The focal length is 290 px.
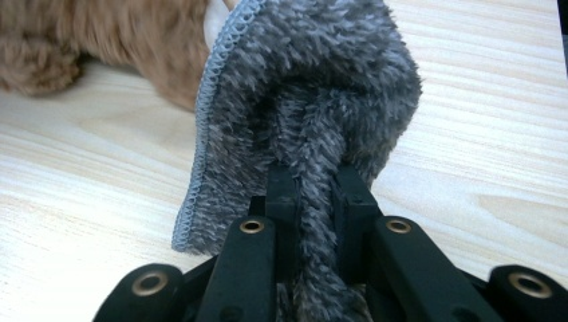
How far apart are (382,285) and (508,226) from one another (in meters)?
0.14

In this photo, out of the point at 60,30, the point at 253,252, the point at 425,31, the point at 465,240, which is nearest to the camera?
the point at 253,252

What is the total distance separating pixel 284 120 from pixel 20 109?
20.2cm

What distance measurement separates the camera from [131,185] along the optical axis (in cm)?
16.8

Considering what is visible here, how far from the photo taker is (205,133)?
0.284 ft

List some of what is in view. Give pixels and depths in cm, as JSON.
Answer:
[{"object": "grey cloth", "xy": [308, 86], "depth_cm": 8.2}]

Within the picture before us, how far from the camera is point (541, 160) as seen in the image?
6.70 inches

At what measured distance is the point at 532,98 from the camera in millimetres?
186

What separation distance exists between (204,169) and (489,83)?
197mm

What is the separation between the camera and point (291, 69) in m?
0.08

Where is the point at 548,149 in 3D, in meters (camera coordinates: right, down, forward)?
(0.158, -0.007, 0.172)

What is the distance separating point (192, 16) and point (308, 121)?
0.334 ft

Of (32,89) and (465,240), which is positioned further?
(32,89)

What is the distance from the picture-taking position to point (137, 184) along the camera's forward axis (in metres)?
0.17

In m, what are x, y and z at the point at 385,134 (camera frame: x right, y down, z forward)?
(0.030, -0.008, 0.087)

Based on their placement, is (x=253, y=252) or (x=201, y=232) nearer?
(x=253, y=252)

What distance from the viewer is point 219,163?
92 mm

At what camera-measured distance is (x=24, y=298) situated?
0.15 meters
